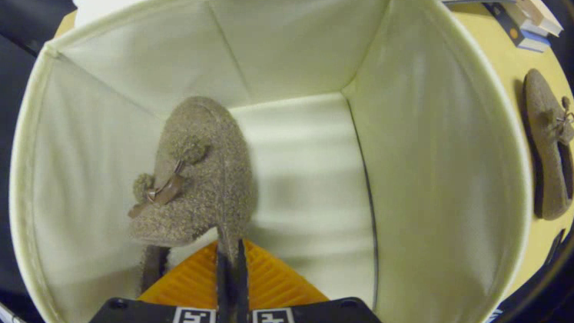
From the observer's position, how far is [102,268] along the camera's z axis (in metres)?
0.117

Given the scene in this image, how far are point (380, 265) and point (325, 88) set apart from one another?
0.199 m

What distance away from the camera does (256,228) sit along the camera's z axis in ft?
0.702

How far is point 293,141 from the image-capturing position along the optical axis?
0.762 ft

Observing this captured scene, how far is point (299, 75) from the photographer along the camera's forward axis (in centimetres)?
19.5

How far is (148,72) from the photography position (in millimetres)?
142

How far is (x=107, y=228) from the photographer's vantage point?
0.133 metres

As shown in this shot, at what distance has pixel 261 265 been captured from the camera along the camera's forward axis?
0.111m

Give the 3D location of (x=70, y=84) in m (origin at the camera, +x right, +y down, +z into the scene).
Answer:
(-0.136, -0.053, 0.104)

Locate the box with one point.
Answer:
[432, 161]

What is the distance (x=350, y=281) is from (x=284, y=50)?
22.8cm

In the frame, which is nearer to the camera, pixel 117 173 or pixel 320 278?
pixel 117 173

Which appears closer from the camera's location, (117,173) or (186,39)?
(186,39)

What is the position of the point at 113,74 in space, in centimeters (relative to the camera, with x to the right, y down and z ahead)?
(-11.9, -6.8, 13.0)

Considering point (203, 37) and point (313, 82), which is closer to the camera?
point (203, 37)

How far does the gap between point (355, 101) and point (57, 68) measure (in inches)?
9.62

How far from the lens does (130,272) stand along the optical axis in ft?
0.478

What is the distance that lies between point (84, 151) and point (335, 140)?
0.209m
